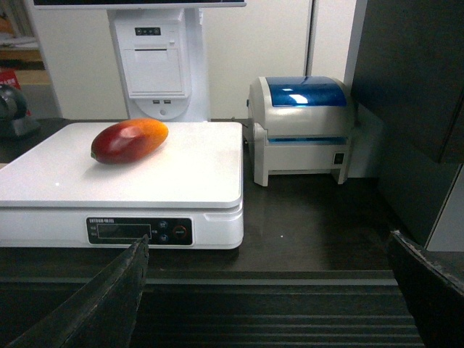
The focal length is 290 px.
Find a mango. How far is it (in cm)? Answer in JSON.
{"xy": [129, 141], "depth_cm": 40.3}
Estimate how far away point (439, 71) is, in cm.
27.2
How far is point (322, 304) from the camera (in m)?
0.412
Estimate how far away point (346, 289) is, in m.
0.390
